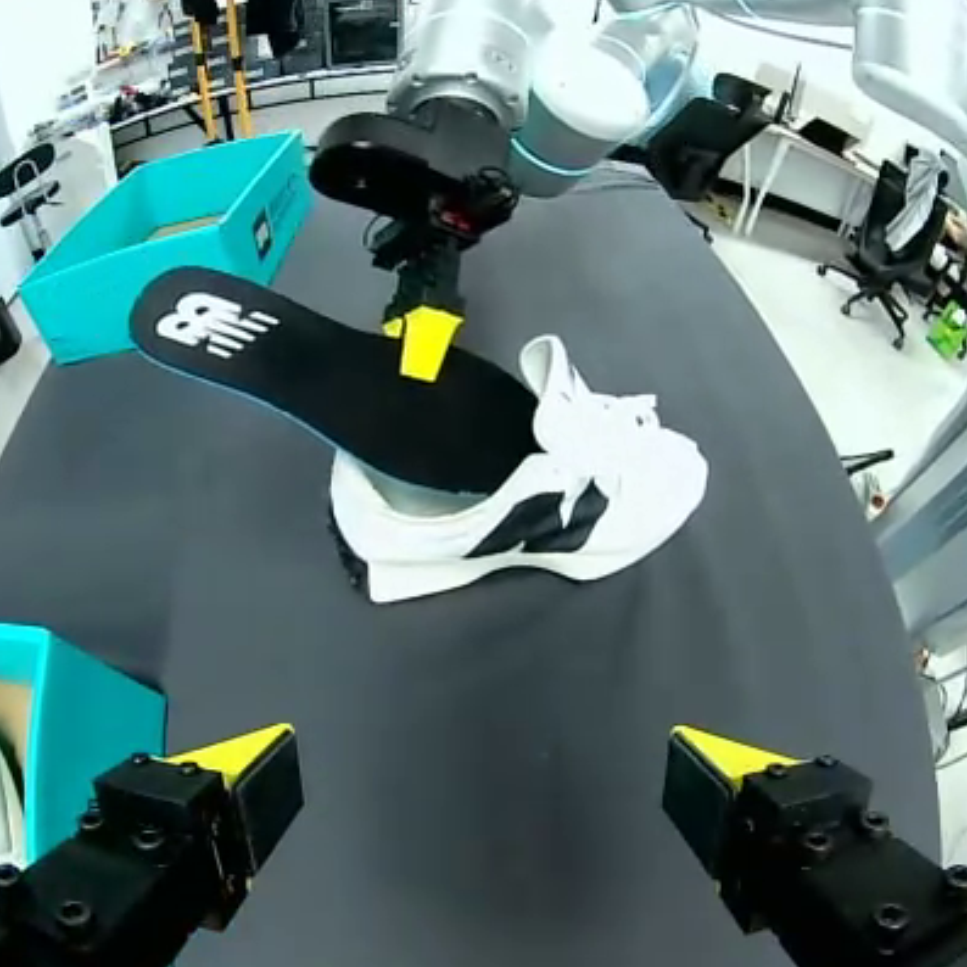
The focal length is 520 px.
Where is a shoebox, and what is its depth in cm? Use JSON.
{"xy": [222, 181], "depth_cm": 60.0}
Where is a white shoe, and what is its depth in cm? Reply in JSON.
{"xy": [612, 485], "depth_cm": 34.8}
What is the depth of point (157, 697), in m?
0.30
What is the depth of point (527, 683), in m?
0.34
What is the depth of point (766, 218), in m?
2.67
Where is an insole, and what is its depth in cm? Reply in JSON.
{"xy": [454, 432], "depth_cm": 29.0}
